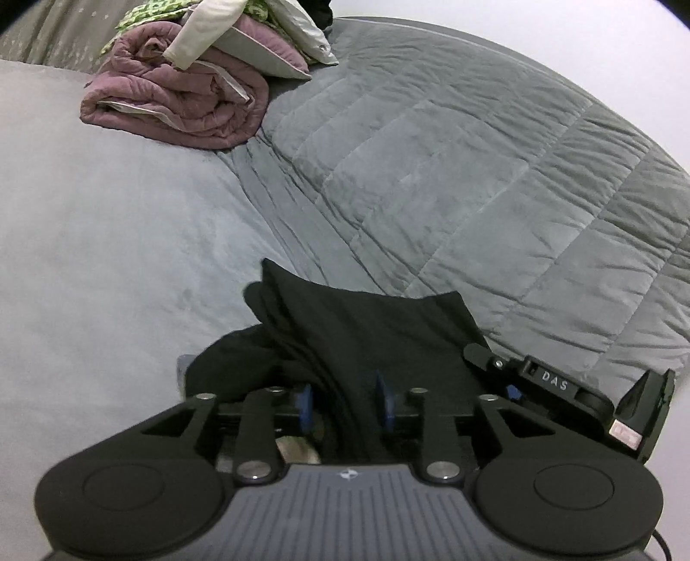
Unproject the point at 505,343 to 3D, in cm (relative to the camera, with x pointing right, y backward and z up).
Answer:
(21.5, -39.5, -6.2)

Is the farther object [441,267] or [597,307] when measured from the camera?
[441,267]

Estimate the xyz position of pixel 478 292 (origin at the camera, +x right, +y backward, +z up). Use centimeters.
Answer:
(18.6, -42.8, 0.7)

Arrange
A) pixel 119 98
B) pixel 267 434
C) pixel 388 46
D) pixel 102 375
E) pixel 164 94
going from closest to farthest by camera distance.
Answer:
pixel 267 434, pixel 102 375, pixel 119 98, pixel 164 94, pixel 388 46

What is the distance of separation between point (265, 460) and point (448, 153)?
579 mm

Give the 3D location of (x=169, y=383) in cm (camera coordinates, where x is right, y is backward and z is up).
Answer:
(-16.8, -26.2, -8.1)

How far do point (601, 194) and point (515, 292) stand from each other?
0.238 meters

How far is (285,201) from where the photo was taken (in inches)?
26.44

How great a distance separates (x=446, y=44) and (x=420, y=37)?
102 millimetres

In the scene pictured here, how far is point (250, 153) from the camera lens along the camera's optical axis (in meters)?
0.811

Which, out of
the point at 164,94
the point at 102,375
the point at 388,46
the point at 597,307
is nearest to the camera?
the point at 102,375

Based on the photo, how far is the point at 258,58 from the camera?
68.2 cm

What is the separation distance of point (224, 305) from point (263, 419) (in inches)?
13.28

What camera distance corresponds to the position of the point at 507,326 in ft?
1.302

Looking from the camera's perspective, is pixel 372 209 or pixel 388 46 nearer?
pixel 372 209

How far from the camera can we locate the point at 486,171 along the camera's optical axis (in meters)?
0.477

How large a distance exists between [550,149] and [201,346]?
61.2 centimetres

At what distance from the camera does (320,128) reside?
684 millimetres

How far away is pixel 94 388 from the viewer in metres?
0.203

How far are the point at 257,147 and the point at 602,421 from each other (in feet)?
3.063

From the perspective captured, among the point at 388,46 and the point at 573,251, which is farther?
the point at 388,46

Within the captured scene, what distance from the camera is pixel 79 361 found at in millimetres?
208

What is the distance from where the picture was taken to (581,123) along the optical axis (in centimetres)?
40.2
